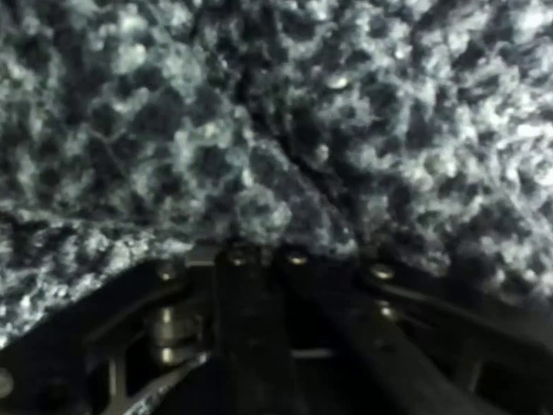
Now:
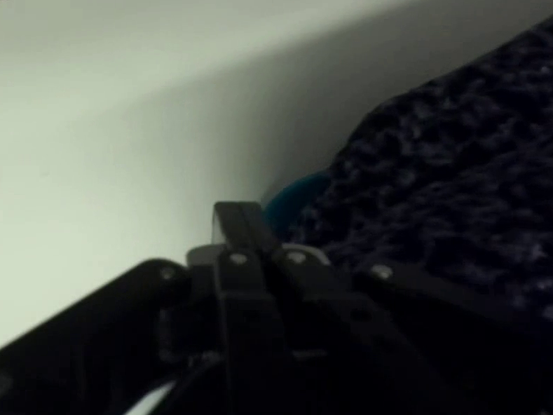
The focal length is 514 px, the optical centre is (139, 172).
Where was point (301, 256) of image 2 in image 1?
on the gripper
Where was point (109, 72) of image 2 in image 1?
out of view
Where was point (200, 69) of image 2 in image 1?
out of view
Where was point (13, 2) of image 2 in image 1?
out of view
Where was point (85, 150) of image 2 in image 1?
out of view
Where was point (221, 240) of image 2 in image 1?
on the gripper
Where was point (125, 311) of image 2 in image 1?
on the gripper
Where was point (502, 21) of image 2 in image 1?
out of view
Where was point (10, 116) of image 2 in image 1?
out of view
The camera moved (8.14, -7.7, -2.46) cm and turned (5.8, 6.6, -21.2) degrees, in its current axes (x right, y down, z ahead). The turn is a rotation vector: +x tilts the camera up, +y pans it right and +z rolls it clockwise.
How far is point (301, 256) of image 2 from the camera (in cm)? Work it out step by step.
Same point in image 1: it moves with the camera, so can't triangulate
Depth by eye ~ 12.8 cm
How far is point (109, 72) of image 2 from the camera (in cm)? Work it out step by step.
Same point in image 1: out of view, so can't triangulate
Depth by eye ~ 27.5 cm
